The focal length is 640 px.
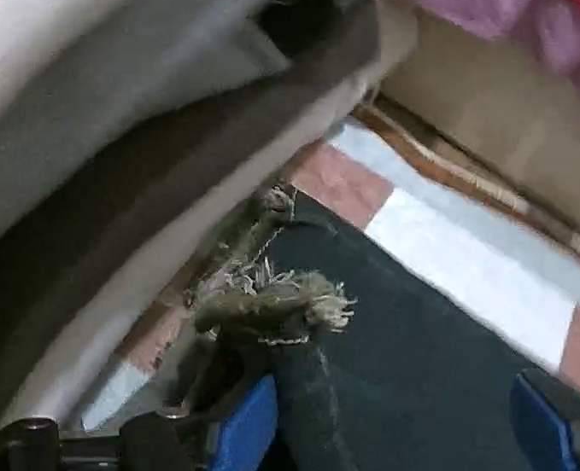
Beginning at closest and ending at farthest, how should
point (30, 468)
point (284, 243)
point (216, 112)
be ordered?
point (30, 468) → point (216, 112) → point (284, 243)

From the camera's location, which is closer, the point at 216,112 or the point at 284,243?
the point at 216,112

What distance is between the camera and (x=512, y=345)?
29.7 cm

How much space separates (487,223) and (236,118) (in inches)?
7.92

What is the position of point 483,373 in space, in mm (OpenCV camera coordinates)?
(87, 63, 276)

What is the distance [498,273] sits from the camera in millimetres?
346

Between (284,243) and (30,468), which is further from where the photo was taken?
(284,243)

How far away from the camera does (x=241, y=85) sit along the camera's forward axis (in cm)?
24.0

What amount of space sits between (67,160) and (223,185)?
9.3 cm

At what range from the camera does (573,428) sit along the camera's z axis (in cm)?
10.2

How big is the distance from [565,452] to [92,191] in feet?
0.477

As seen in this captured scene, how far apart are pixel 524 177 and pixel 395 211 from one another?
0.358ft

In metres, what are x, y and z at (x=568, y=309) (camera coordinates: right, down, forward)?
(0.156, 0.042, 0.334)

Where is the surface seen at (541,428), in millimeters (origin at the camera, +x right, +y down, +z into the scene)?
(48, 38, 112)

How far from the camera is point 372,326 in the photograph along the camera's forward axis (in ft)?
0.938

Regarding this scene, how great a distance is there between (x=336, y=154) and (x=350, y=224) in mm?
69

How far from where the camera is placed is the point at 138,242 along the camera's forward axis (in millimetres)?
200

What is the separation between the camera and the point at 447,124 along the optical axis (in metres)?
0.424

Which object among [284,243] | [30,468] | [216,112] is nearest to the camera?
[30,468]

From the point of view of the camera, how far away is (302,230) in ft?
1.053

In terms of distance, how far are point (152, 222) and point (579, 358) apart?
0.765 feet

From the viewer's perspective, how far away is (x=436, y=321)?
0.966 feet
